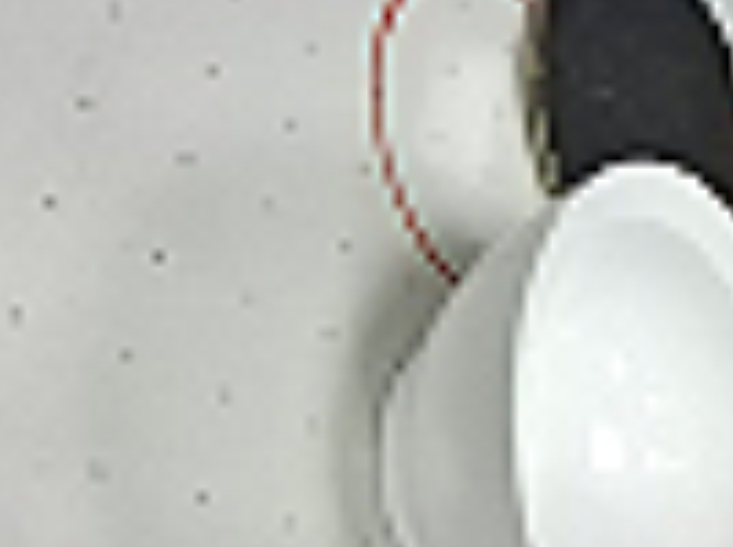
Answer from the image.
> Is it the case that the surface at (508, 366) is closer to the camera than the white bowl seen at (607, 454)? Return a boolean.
true
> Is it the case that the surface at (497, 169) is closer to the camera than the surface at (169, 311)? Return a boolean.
false
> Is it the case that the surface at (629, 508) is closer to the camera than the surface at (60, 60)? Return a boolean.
false
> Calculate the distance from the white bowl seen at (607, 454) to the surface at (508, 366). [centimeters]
11.3
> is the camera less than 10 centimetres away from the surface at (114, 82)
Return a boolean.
false
